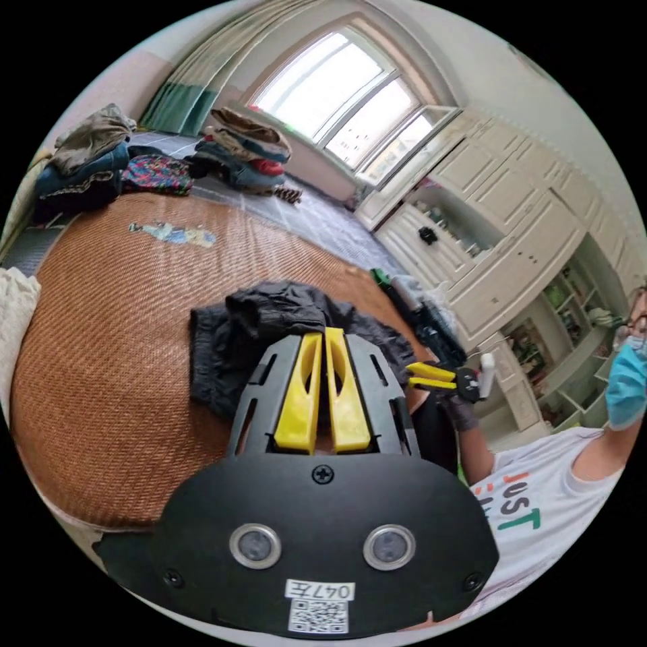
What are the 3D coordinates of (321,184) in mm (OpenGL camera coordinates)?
(-58, 1892, -2085)

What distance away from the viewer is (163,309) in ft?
0.661

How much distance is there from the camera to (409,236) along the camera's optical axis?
1.863 meters

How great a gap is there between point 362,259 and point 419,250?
1.005 m

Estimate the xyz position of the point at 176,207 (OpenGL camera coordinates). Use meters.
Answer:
(-0.387, 0.310, -0.338)

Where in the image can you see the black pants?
(269,316)

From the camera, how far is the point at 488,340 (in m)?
1.253

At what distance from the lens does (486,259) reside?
50.33 inches

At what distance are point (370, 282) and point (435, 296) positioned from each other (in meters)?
0.918

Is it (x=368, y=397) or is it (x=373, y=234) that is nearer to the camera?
(x=368, y=397)

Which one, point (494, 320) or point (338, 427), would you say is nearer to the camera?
point (338, 427)

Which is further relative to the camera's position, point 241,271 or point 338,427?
point 241,271

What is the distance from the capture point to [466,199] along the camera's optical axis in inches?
53.28

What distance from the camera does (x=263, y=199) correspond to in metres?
0.764

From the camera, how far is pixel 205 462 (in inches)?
5.62

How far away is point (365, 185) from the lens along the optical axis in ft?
7.267

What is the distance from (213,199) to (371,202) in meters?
2.285

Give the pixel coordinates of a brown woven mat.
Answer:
(101, 323)

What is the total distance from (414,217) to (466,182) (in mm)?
758
